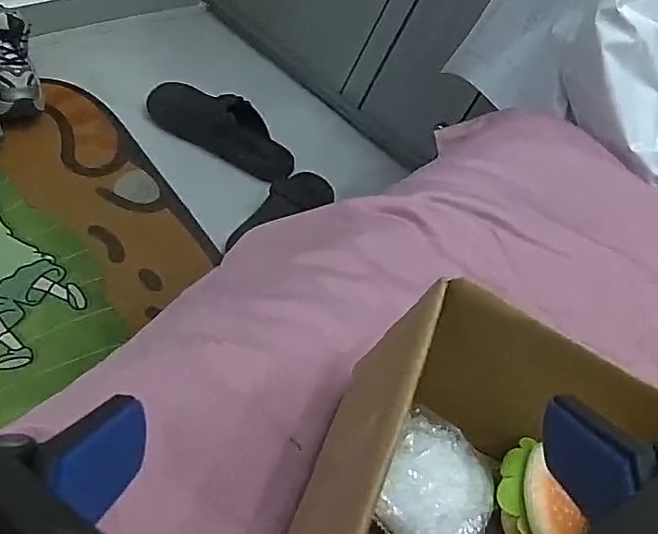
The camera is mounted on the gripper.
**Which sits closer to the camera, the pink bed near (355, 252) or pixel (426, 32), in this frame?
A. pixel (426, 32)
B. the pink bed near (355, 252)**
B

**Which sits closer to the camera, pixel (227, 144) or pixel (400, 385), in this frame?
A. pixel (227, 144)
B. pixel (400, 385)**
B

**Which sits closer to the camera, pixel (621, 202) or pixel (28, 64), in this frame?
A. pixel (28, 64)
B. pixel (621, 202)**
B

**Which sits closer to the camera, pixel (445, 241) or pixel (276, 91), in this frame?
A. pixel (276, 91)
B. pixel (445, 241)**
B

**How far is pixel (445, 241) from the pink bed near (355, 252)?
A. 0.166m
B. 0.073m
C. 0.110m
D. 0.049m**
B

